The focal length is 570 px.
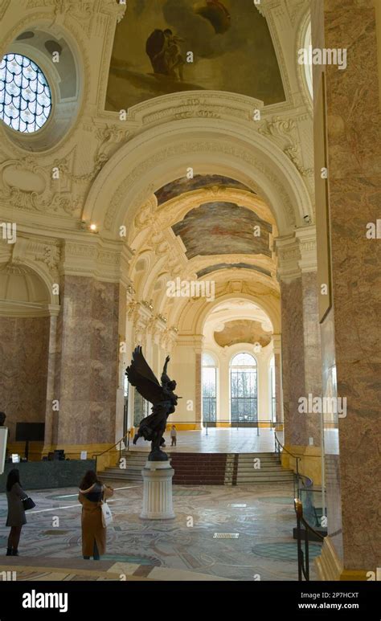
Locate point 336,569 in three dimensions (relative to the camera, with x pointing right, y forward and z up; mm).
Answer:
(1196, 4695, -2128)

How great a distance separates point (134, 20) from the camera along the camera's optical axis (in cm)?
1717

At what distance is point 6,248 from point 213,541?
35.6 feet

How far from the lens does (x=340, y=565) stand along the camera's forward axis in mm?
4633

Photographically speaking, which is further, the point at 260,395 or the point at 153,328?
the point at 260,395

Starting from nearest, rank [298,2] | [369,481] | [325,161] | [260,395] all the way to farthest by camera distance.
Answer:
1. [369,481]
2. [325,161]
3. [298,2]
4. [260,395]

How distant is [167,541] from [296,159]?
12.8 metres

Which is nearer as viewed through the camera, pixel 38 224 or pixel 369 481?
pixel 369 481

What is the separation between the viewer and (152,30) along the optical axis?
685 inches

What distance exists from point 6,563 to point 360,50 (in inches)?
228

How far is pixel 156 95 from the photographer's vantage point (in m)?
18.4

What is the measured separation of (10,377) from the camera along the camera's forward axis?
17594 mm

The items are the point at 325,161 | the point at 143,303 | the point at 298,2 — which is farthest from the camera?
the point at 143,303

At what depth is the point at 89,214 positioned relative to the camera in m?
17.9

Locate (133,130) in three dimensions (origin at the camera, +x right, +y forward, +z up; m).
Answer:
(-1.85, 18.41, 5.79)

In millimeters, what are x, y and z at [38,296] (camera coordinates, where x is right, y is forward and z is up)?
(-4758, 17891, 427)

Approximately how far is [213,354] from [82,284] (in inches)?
1268

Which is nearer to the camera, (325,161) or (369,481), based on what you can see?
(369,481)

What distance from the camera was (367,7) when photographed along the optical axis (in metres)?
5.38

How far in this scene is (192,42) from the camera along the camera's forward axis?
17.6 metres

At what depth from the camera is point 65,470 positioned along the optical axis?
15.4 m

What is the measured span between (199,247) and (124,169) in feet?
43.9

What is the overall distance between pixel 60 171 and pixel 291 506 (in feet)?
38.6
